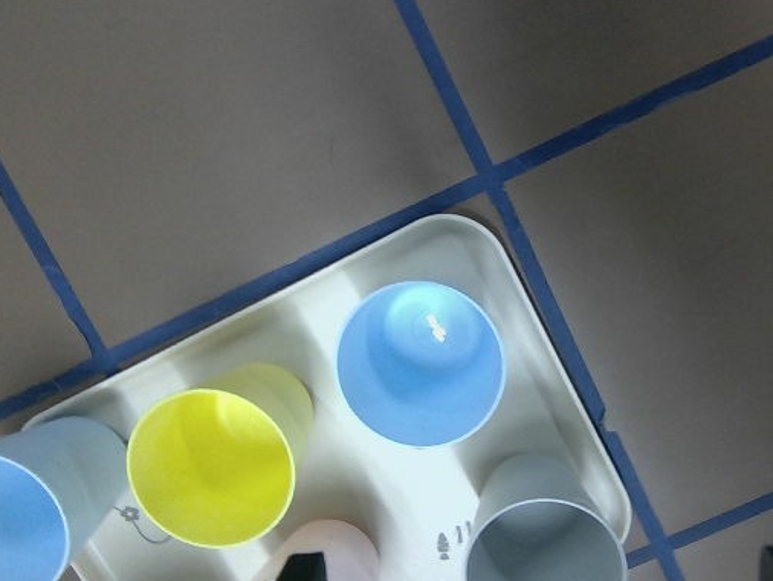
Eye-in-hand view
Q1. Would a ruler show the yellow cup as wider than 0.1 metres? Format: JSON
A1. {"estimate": false}

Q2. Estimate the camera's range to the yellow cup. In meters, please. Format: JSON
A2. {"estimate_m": 0.369}

